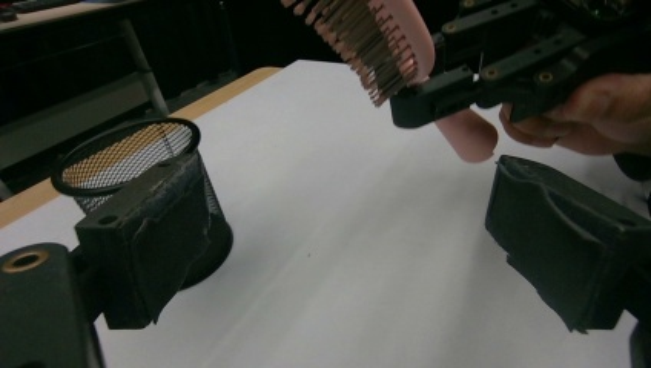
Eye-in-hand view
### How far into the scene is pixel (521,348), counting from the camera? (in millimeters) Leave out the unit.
189

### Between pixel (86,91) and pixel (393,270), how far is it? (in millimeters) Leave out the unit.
1894

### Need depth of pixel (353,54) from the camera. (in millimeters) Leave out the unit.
137

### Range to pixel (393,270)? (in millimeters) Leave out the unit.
240

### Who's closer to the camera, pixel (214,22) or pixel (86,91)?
pixel (86,91)

